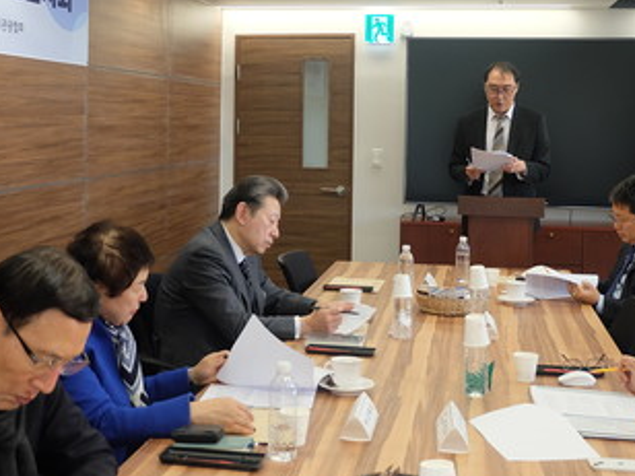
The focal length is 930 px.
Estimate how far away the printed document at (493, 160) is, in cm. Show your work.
Endpoints: (470, 154), (516, 158)
True size ≈ 24.7 cm
Apparent size = √((516 − 470)² + (158 − 154)²) = 46 px
Depth = focal length × true size ÷ apparent size = 930 × 24.7 ÷ 46 = 499.4 cm
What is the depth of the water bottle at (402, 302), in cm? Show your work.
Endpoints: (402, 272), (401, 340)
True size ≈ 23.1 cm
Apparent size = √((402 − 401)² + (340 − 272)²) = 68 px
Depth = focal length × true size ÷ apparent size = 930 × 23.1 ÷ 68 = 315.9 cm
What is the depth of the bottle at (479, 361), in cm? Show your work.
Endpoints: (477, 313), (479, 398)
True size ≈ 23.1 cm
Apparent size = √((479 − 477)² + (398 − 313)²) = 85 px
Depth = focal length × true size ÷ apparent size = 930 × 23.1 ÷ 85 = 252.7 cm
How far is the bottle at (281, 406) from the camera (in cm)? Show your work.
Endpoints: (288, 362), (280, 462)
True size ≈ 21.5 cm
Apparent size = √((288 − 280)² + (462 − 362)²) = 100 px
Depth = focal length × true size ÷ apparent size = 930 × 21.5 ÷ 100 = 199.9 cm
